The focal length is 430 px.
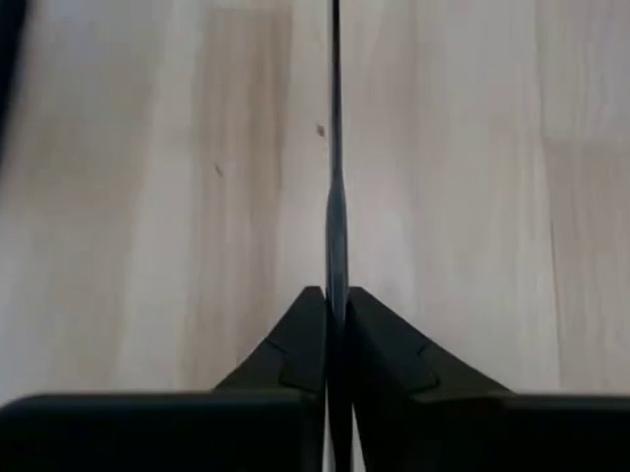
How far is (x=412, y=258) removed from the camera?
5.52 inches

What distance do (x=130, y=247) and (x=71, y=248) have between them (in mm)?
18

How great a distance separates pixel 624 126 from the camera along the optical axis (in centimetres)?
15.8

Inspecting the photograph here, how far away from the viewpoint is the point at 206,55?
147mm

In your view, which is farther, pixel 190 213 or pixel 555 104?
pixel 555 104

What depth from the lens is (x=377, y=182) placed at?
144 millimetres

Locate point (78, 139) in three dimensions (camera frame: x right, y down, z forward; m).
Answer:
(-0.079, -0.032, 0.138)

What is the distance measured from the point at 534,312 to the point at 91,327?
0.14m

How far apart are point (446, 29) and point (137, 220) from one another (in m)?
0.13

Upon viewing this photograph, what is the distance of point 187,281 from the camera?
13.2cm

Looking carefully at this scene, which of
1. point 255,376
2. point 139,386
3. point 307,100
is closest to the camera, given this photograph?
point 255,376

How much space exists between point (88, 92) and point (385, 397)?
136mm

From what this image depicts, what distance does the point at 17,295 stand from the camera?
127mm

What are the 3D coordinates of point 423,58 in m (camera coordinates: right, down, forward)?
(0.039, -0.064, 0.155)

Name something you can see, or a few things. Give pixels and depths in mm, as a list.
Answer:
- thin black utensil [336,131]: 146 mm

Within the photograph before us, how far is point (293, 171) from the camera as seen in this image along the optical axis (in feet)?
0.47

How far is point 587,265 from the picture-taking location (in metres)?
0.15

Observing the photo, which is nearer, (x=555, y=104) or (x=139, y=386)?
(x=139, y=386)
